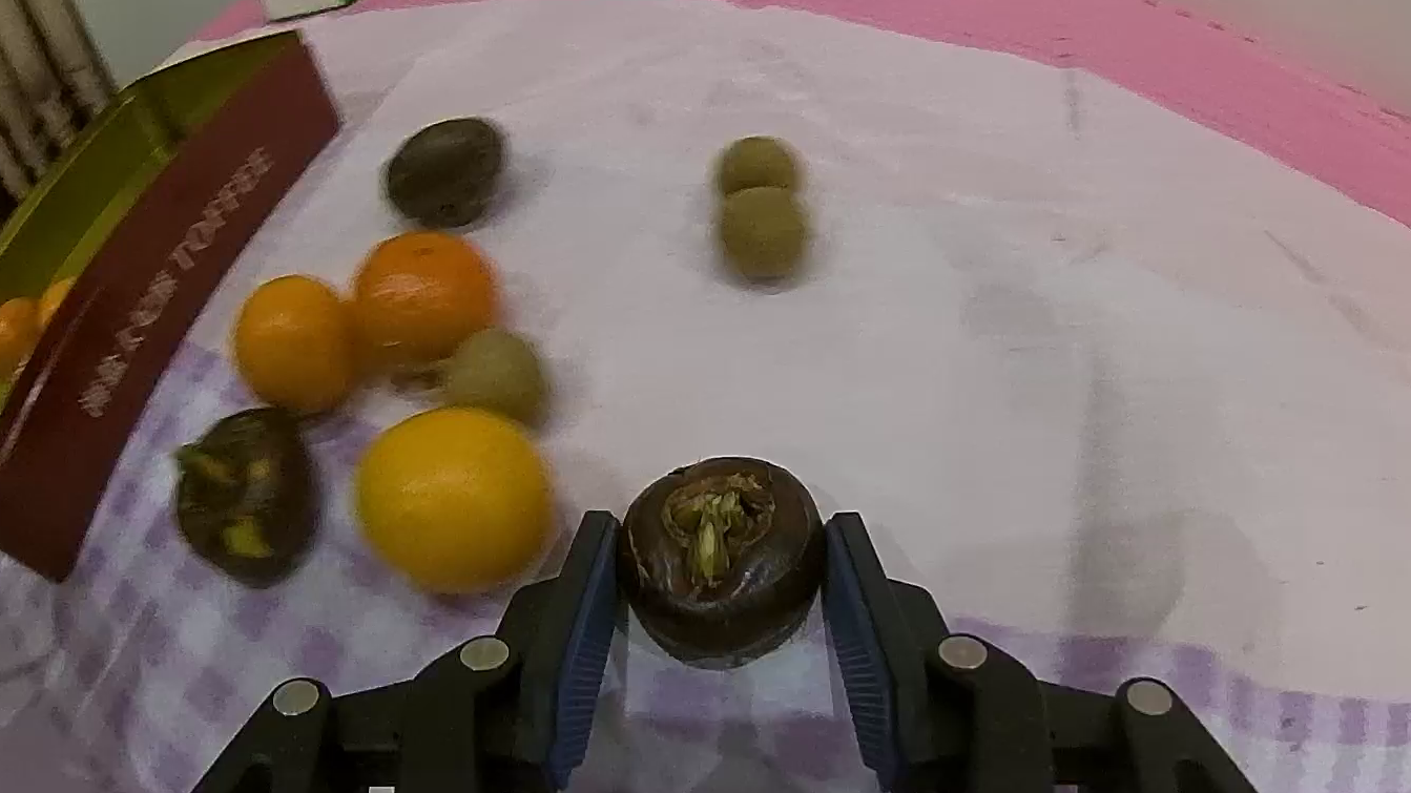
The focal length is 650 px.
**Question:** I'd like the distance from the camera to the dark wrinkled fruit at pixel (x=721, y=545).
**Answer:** I'd estimate 10.5 centimetres.

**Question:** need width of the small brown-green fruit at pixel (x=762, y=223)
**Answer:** Somewhere near 2.3 centimetres.

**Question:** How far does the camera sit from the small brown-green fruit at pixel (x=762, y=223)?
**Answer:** Its depth is about 15.9 centimetres.

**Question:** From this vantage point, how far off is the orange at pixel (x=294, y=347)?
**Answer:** That's 13.1 centimetres.

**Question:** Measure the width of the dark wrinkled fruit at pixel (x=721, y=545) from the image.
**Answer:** Around 3.7 centimetres, I'd say.

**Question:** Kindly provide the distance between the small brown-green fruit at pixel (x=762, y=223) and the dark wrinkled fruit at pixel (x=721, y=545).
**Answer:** ~8.6 centimetres

